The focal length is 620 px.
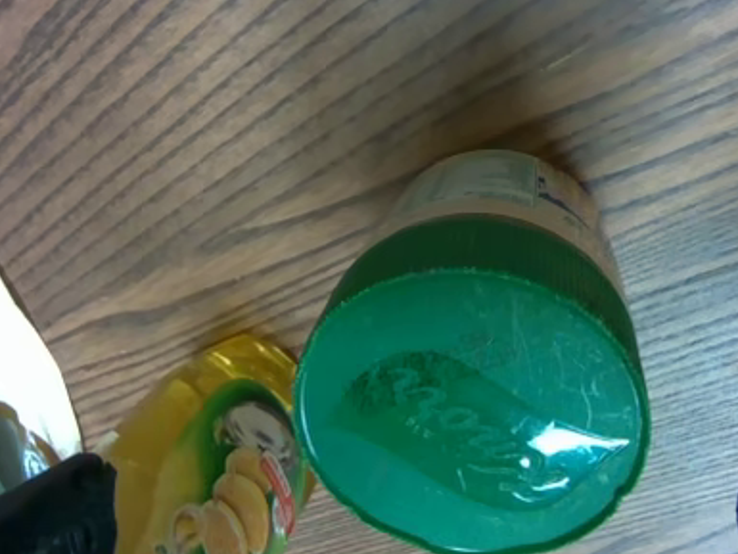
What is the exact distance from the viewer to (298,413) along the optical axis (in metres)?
0.121

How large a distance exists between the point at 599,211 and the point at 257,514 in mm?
128

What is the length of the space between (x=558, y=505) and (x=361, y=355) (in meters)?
0.047

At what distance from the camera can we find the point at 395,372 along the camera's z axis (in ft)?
0.368

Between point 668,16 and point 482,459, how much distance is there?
0.390ft

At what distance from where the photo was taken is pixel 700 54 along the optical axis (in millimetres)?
149

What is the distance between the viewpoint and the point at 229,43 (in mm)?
180

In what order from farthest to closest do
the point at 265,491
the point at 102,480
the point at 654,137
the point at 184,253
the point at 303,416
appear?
the point at 184,253 → the point at 265,491 → the point at 654,137 → the point at 303,416 → the point at 102,480

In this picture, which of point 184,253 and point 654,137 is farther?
point 184,253

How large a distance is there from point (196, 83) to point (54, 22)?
0.147 ft

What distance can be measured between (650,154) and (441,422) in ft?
0.330

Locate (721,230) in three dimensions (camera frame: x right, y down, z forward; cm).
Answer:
(10.1, -1.3, 16.6)

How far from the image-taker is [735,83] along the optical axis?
150 millimetres

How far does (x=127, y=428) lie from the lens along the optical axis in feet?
0.594

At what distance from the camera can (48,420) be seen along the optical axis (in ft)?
0.824

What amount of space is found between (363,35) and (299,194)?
51 millimetres

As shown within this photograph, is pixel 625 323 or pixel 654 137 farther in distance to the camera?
pixel 654 137

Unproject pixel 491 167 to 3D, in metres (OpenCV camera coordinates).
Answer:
(0.030, -0.027, 0.149)

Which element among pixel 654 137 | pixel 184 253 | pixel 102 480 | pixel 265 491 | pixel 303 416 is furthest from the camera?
pixel 184 253

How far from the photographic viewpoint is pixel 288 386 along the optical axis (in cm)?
21.2

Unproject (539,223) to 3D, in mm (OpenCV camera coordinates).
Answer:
(33, -10, 118)

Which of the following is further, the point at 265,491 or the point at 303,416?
the point at 265,491

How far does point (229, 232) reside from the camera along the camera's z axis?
206mm
